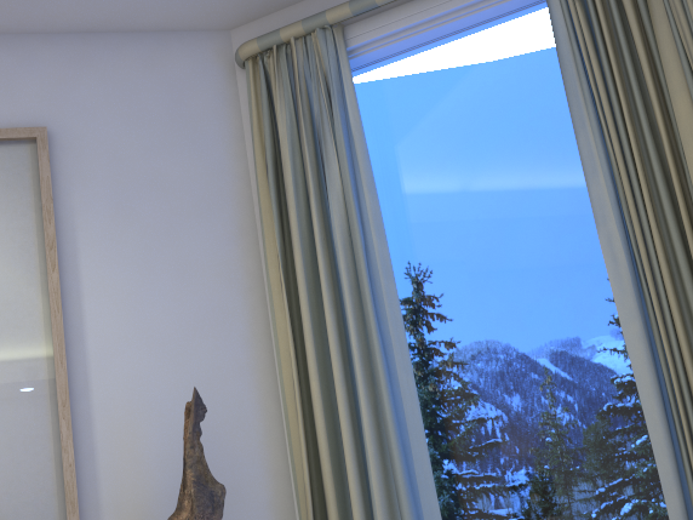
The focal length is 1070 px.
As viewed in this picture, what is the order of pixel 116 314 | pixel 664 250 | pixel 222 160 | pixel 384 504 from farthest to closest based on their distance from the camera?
pixel 222 160 > pixel 116 314 > pixel 384 504 > pixel 664 250

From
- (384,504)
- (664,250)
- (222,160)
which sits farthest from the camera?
(222,160)

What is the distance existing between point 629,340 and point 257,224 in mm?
1117

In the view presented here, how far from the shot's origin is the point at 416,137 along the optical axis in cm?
300

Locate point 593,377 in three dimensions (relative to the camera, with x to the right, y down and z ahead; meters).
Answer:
(0.60, 0.29, 2.69)

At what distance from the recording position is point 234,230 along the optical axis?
10.1ft

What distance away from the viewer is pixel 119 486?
9.17 ft

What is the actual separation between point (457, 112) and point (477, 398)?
2.55 ft

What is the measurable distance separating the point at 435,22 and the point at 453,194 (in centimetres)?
48

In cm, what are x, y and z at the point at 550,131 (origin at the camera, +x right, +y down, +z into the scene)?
(53, -34, 283)

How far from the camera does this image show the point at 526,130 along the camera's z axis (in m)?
2.86

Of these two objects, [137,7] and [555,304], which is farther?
[137,7]

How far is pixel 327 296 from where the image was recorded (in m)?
2.86

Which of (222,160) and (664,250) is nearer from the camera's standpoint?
(664,250)

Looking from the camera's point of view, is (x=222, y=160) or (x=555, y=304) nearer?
(x=555, y=304)

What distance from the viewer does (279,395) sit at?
2.99 m

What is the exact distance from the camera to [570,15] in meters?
2.73

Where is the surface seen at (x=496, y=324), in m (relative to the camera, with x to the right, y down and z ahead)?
(0.39, 0.17, 2.82)

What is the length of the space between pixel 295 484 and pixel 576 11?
1.43 metres

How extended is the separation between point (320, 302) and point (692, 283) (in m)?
0.96

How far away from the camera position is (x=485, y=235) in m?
2.87

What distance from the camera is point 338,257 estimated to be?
9.41 ft

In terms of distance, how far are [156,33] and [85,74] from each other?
0.26 meters
